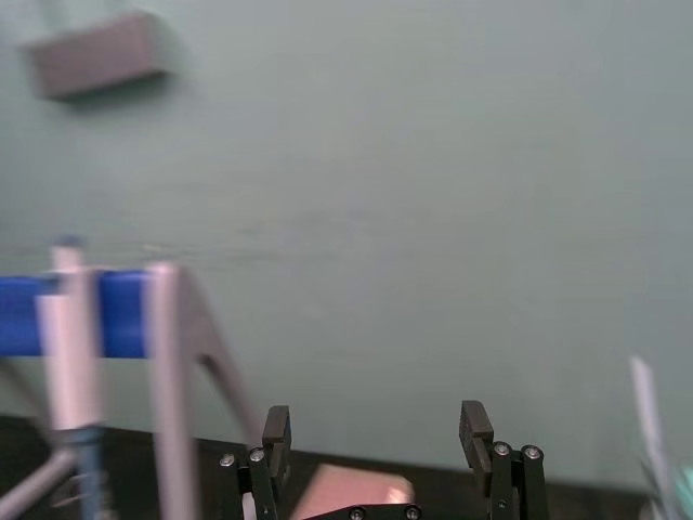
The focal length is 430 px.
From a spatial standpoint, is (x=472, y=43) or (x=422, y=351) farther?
(x=422, y=351)

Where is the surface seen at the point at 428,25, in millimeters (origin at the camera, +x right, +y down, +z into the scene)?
(104, -323, 566)

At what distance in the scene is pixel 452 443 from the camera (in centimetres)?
76.7

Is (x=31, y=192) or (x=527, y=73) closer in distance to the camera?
(x=527, y=73)

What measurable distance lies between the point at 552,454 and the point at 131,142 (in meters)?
0.914

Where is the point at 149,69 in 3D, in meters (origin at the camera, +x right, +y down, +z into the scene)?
(-0.316, -0.310, 0.666)

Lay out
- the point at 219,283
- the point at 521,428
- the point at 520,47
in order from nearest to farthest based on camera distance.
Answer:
1. the point at 520,47
2. the point at 521,428
3. the point at 219,283

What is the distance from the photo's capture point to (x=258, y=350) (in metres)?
0.830

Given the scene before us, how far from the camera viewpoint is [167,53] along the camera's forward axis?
2.250 ft

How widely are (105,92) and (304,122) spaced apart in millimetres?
381

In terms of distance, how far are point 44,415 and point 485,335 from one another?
61.1cm

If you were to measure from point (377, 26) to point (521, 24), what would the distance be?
0.188 meters

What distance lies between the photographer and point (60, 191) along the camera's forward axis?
850 mm

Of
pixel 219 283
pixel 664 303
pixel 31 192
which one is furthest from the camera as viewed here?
pixel 31 192

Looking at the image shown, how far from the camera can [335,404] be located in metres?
0.818

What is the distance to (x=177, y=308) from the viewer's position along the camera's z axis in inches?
12.62

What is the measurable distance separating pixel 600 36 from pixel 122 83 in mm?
728

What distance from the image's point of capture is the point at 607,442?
67.8cm

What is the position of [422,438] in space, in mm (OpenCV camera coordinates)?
(133, 316, 783)

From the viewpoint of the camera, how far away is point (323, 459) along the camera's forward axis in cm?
48.4

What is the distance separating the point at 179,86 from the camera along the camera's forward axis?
0.699 metres

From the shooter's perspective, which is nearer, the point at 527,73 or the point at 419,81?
the point at 527,73

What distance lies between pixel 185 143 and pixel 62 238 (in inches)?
15.40
